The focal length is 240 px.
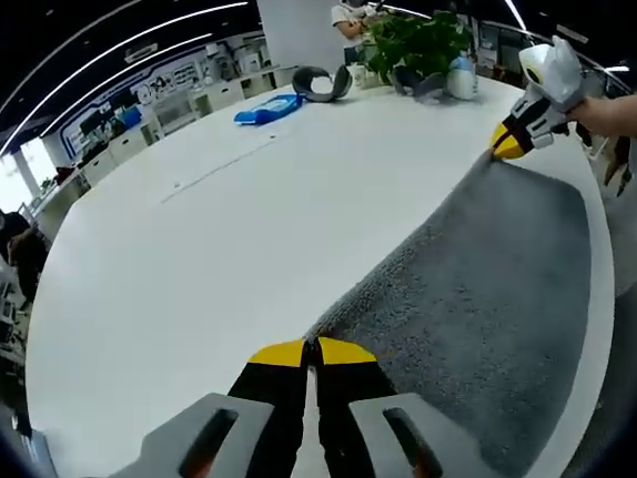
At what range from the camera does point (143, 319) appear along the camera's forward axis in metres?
0.170

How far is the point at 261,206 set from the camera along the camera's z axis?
260 millimetres

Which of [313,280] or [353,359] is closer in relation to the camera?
[353,359]

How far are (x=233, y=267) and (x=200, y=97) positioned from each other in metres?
2.644

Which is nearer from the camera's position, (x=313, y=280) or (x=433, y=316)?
(x=433, y=316)

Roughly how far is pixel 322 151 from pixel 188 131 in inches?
23.51

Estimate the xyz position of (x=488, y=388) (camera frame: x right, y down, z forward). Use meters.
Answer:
(0.096, 0.086, 0.086)

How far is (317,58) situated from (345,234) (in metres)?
3.198

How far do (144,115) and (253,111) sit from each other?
2.654 meters

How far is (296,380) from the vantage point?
72 millimetres

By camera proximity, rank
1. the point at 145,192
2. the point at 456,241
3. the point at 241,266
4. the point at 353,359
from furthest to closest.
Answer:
the point at 145,192 > the point at 241,266 > the point at 456,241 > the point at 353,359

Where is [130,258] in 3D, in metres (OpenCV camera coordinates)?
(-0.247, 0.028, 0.235)

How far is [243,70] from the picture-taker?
2.624 metres

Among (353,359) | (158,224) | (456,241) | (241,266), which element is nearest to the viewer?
(353,359)

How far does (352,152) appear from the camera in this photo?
32.0 centimetres

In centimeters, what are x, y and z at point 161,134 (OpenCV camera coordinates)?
(-163.5, -106.6, 186.1)

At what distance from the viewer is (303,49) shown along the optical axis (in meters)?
2.321

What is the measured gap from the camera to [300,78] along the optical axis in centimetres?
55.7

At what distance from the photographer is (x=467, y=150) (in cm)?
29.4

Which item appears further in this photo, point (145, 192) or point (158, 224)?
point (145, 192)

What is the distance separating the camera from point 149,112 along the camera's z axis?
1.794 m

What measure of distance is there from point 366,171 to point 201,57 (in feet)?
23.102

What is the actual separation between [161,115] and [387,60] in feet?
7.795
